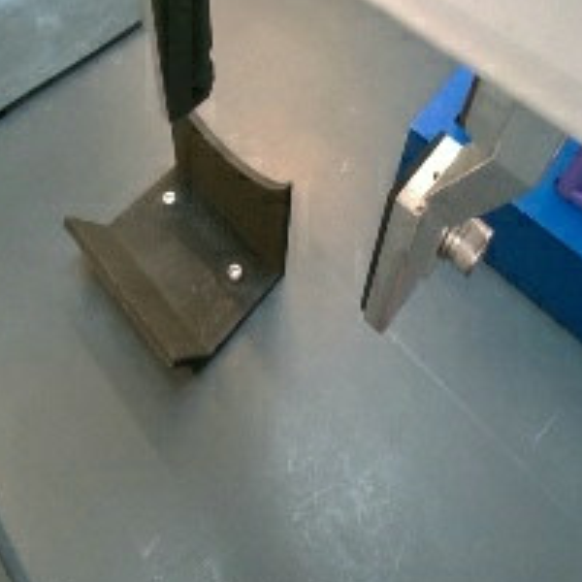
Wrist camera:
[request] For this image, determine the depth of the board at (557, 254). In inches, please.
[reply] 12.6 inches
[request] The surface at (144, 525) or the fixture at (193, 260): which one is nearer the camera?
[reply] The surface at (144, 525)
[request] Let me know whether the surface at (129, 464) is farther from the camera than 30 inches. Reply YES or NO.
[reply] NO
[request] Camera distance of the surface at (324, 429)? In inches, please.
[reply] 11.7 inches
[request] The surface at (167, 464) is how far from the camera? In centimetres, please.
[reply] 28.0 centimetres
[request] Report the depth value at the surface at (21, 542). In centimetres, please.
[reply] 25.4 centimetres
